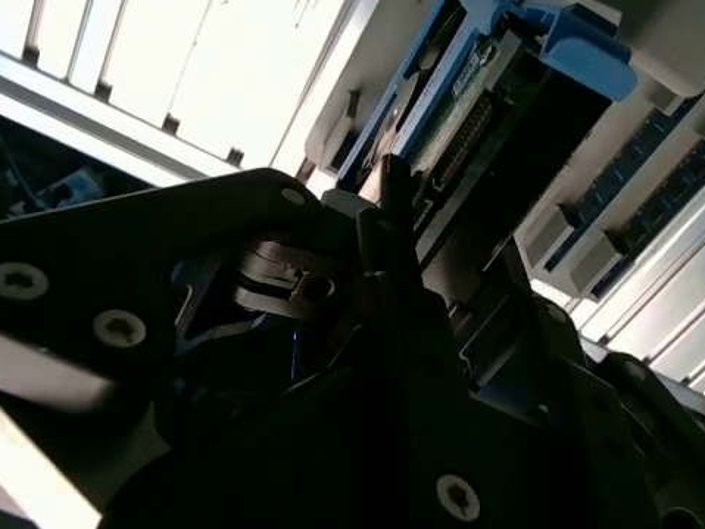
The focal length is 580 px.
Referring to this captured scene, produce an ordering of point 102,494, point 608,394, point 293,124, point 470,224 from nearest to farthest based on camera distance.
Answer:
point 102,494
point 608,394
point 470,224
point 293,124

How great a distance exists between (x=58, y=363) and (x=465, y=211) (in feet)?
0.279

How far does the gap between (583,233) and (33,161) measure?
1254 mm

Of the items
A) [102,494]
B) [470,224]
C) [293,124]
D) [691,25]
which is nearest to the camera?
[102,494]

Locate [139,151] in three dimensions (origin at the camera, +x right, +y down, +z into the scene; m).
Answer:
(-0.124, -0.066, 0.345)

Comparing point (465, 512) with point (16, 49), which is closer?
point (465, 512)

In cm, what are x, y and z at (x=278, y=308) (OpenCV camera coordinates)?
(-1.4, 0.8, 11.1)

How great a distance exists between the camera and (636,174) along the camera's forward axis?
0.980 feet

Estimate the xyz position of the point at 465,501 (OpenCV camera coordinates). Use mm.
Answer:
(13, 27, 67)

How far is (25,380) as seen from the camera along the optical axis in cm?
6.8

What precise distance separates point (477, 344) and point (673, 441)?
4.2 centimetres

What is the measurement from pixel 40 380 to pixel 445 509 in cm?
4.8

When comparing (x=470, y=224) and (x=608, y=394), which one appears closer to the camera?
(x=608, y=394)

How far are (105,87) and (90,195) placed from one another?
1.043 metres

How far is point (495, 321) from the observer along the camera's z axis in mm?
127

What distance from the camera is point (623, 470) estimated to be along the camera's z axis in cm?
8.0

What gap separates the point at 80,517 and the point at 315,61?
28.3 cm

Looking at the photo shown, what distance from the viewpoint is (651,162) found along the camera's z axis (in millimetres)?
322

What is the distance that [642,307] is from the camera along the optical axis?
1.264ft

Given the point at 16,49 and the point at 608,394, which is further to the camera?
the point at 16,49

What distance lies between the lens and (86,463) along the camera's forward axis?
67mm

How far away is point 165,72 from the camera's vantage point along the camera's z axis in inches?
12.62

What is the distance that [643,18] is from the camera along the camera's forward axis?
161 mm
